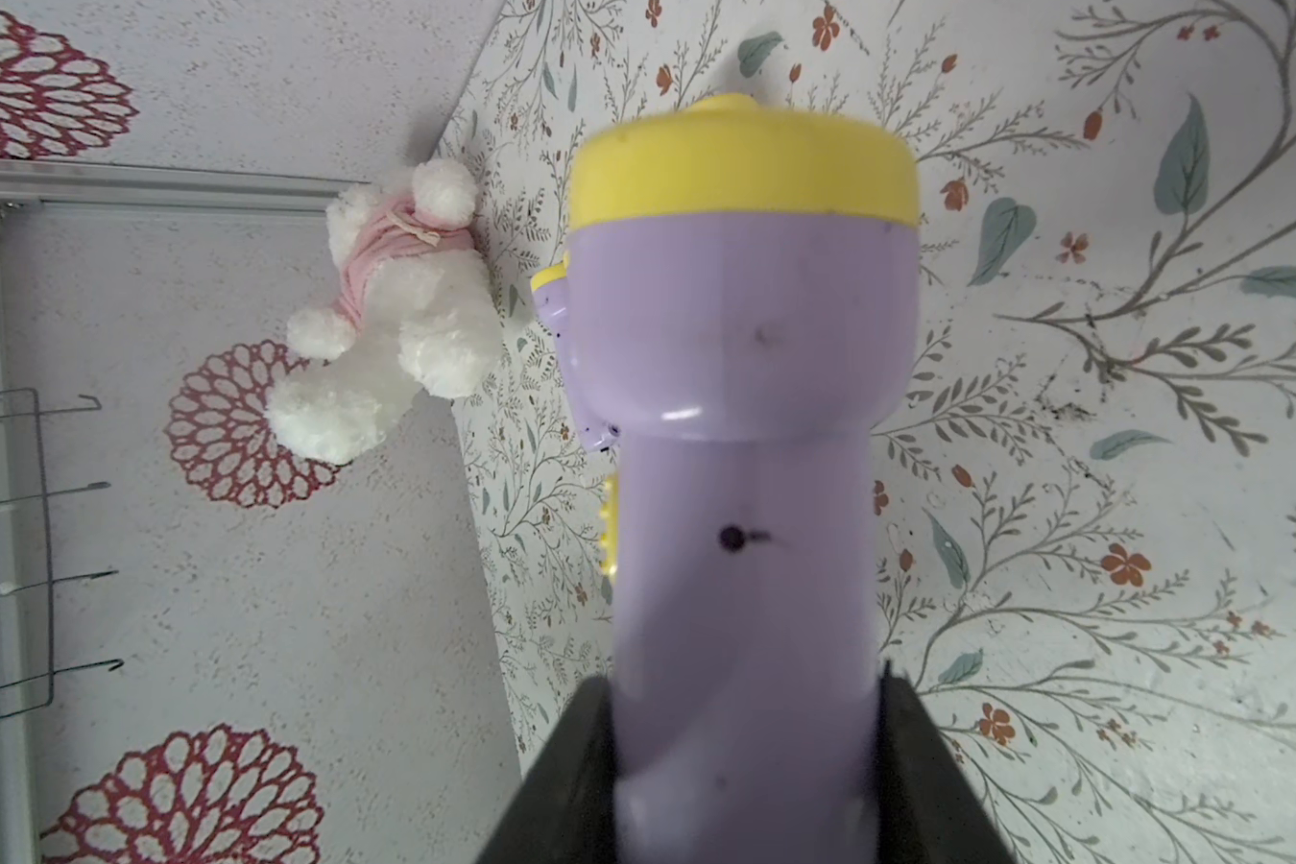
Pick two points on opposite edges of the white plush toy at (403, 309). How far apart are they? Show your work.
Actual size ≈ 25.2 cm
Endpoints: (352, 459), (455, 161)
Apparent size = √((455 - 352)² + (459 - 161)²) = 315 px
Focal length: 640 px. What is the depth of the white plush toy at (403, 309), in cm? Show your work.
Depth = focal length · actual size / apparent size = 640 · 25.2 / 315 = 51.2 cm
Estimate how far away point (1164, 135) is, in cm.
20.1
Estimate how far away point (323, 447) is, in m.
0.485
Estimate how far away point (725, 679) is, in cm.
7.4
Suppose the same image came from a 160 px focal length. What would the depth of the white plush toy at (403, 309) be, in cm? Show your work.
Depth = focal length · actual size / apparent size = 160 · 25.2 / 315 = 12.8 cm
